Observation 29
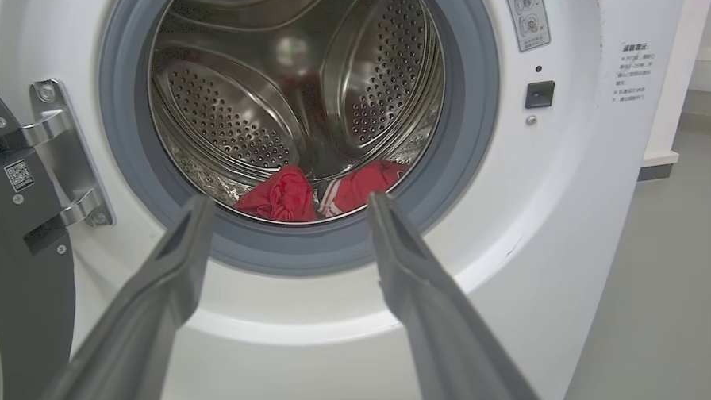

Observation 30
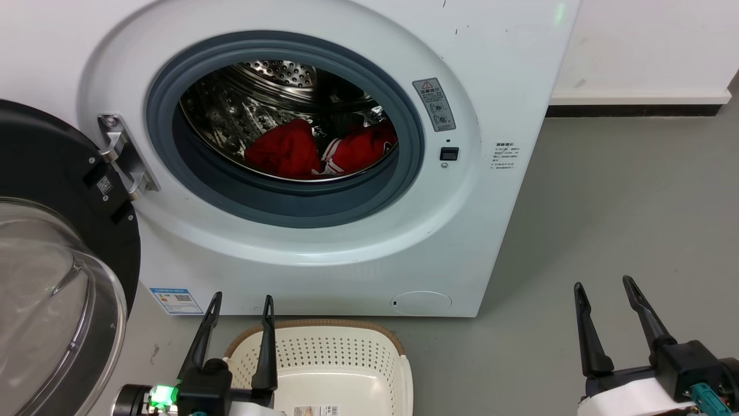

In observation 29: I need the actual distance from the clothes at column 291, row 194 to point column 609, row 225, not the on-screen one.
35.7 centimeters
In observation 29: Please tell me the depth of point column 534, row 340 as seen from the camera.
49.8 centimeters
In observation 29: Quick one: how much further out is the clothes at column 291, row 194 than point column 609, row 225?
11.7 centimeters
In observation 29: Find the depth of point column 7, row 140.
24.9 centimeters
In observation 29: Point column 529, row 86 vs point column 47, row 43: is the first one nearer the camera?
no
